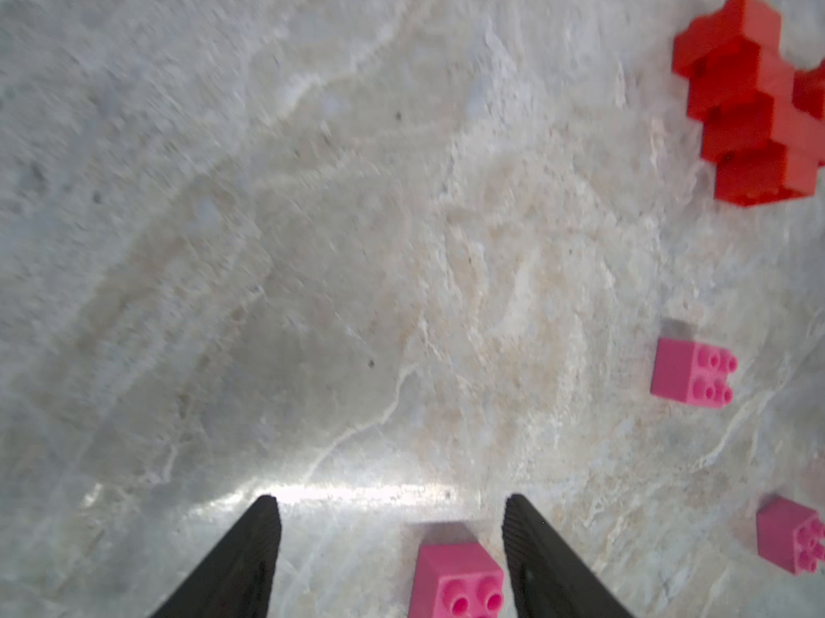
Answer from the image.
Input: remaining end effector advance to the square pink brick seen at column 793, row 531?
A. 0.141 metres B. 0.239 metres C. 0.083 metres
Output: C
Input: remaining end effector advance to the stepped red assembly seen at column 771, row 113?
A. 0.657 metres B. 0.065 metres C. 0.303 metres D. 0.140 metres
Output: D
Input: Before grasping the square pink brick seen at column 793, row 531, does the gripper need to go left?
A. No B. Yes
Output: A
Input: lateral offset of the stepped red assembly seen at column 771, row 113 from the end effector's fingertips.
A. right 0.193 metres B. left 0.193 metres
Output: A
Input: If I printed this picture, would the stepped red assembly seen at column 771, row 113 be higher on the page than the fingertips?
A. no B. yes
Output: B
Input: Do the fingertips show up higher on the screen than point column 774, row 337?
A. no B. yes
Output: A
